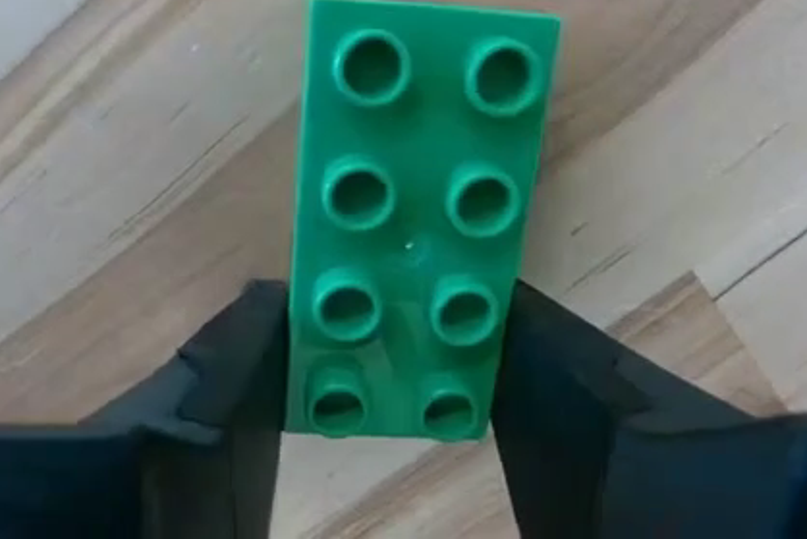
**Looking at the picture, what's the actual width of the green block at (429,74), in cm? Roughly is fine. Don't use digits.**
three centimetres

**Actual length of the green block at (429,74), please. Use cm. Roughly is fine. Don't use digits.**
six centimetres

